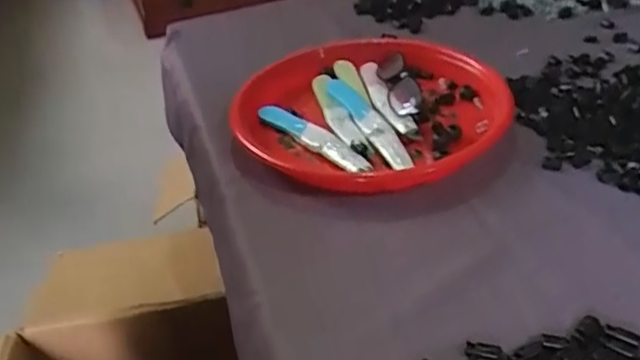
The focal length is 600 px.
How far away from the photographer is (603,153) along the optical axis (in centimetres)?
50.7

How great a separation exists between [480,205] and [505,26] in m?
0.379

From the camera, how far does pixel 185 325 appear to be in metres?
0.735

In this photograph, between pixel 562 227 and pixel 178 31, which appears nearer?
pixel 562 227

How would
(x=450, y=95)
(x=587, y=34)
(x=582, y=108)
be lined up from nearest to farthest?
(x=582, y=108) → (x=450, y=95) → (x=587, y=34)

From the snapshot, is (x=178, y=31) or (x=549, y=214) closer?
(x=549, y=214)

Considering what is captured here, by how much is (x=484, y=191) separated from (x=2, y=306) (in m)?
1.294

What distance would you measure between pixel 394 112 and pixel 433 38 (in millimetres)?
212

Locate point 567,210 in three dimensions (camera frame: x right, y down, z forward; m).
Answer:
(0.188, 0.023, 0.459)

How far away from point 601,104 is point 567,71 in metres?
0.119

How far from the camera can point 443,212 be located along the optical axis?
1.507 ft

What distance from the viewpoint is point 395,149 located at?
525mm

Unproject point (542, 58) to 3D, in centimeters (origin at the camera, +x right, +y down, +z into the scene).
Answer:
(24.8, -13.5, 67.4)

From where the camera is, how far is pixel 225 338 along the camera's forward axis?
29.88 inches

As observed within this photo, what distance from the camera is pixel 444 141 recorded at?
53.0cm

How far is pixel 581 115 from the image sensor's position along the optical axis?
53.7 centimetres

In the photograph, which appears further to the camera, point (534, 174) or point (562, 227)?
point (534, 174)

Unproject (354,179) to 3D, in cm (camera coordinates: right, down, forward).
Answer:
(2.8, 0.0, 48.0)

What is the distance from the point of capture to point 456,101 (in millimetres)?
601

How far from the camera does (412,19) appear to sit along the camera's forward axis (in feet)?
2.652

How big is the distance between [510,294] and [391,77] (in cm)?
28.3

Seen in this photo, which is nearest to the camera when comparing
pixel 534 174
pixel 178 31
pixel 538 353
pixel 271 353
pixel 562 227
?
pixel 538 353

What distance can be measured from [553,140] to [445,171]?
11.0 centimetres
